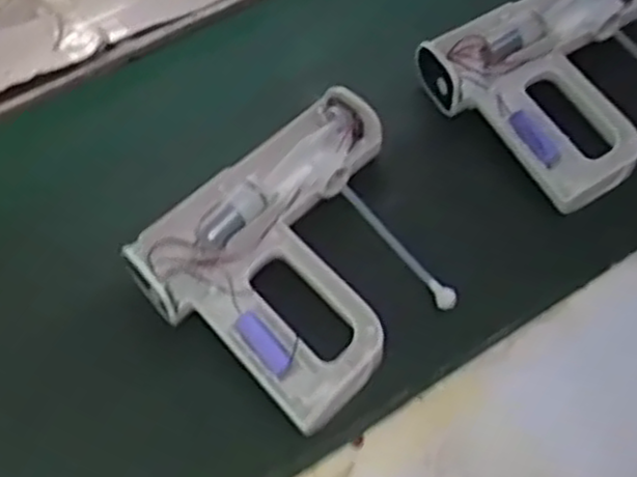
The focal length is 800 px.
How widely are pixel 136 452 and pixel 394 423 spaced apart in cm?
33.2

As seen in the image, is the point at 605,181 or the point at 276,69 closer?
the point at 605,181

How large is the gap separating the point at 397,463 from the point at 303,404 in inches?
2.73

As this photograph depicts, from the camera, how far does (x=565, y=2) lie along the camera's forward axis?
65.2 centimetres

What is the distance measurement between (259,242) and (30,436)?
1.019 ft

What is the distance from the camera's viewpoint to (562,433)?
1.525 ft

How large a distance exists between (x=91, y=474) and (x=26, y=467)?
5.7 centimetres

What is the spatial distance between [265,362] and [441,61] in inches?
10.77

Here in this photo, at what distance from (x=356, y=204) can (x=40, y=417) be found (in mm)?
355

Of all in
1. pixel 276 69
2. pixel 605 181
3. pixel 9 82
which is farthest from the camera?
pixel 276 69

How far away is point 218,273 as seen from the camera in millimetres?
569

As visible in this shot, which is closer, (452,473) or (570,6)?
(452,473)

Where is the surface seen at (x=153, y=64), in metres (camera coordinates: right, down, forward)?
(-0.152, -0.159, 0.727)

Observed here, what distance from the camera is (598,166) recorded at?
1.896 ft

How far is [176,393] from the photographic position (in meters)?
0.728

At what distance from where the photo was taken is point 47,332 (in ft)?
2.288

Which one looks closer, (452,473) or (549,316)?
(452,473)

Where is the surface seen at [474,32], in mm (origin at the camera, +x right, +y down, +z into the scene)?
(125, -165, 635)

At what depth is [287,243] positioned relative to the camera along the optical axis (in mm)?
558

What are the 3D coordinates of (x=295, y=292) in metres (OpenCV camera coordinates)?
(-0.016, 0.037, 0.552)

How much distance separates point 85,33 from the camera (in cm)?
73.7

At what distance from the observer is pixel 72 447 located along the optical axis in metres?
0.724

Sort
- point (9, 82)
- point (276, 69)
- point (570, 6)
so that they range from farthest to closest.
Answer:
point (276, 69)
point (9, 82)
point (570, 6)
